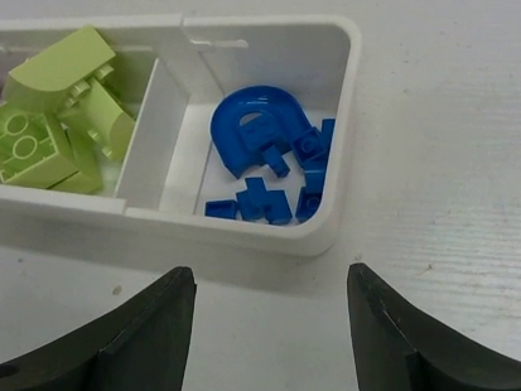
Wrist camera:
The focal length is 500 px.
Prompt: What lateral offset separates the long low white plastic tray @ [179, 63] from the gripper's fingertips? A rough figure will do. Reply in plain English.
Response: In the left-right direction, the long low white plastic tray is displaced from the claw by 2 inches to the left.

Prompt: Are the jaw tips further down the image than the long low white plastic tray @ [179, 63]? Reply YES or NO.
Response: YES.

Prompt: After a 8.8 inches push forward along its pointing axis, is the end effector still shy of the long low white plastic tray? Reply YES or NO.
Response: NO

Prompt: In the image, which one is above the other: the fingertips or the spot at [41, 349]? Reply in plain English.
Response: In the image, the fingertips are above the spot at [41, 349].

